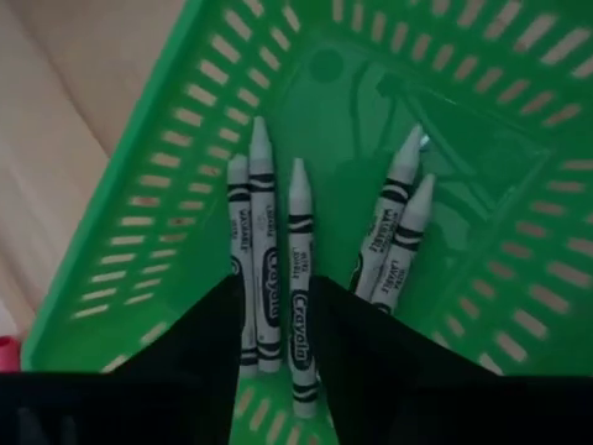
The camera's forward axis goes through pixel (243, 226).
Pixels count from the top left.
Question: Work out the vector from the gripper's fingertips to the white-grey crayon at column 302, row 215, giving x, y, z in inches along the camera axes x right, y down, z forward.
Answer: (0.4, -0.9, 1.2)

